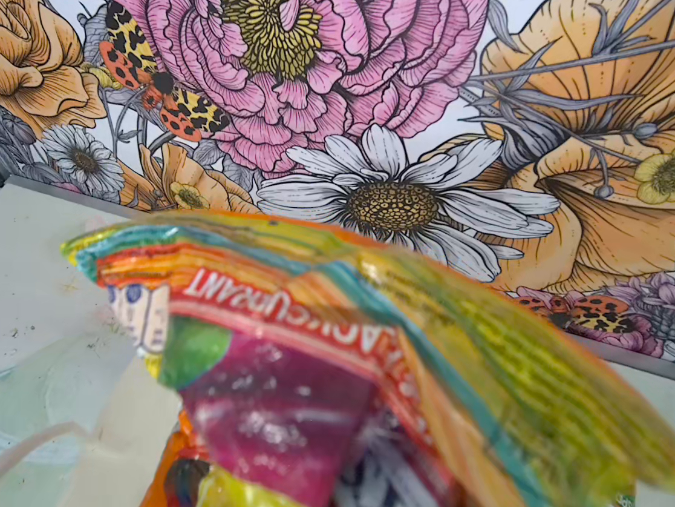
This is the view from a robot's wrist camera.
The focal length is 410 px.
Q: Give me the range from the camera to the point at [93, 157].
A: 21.8 inches, roughly.
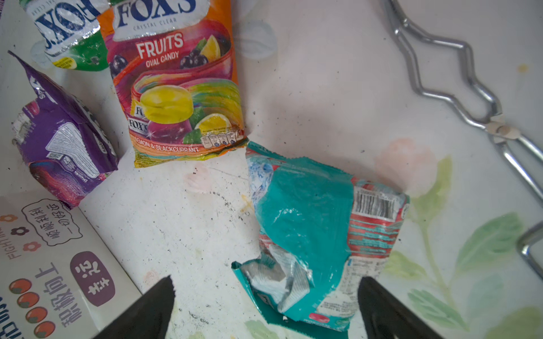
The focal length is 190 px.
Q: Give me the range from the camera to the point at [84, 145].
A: 7.9 inches, roughly.
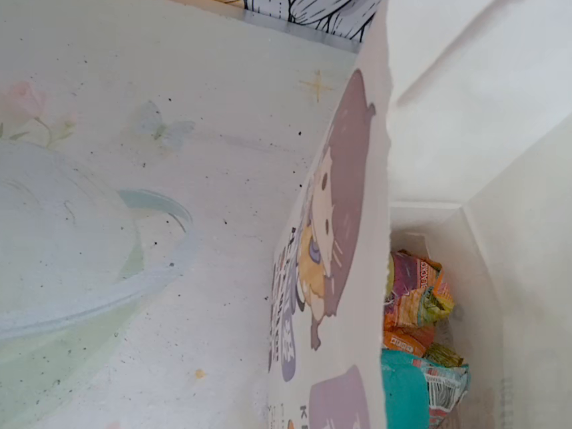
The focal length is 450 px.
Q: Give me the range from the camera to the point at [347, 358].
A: 4.2 inches, roughly.
